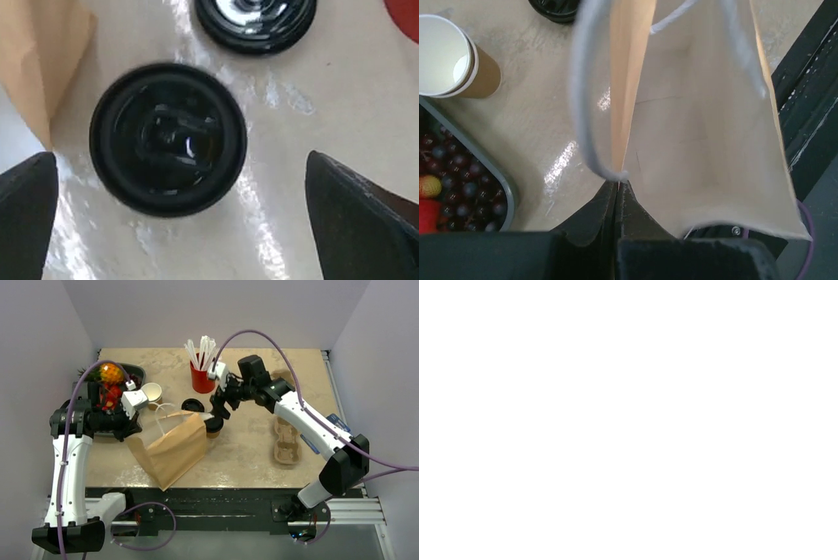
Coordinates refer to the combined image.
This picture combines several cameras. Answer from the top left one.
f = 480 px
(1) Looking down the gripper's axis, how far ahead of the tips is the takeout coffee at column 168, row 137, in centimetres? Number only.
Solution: 7.1
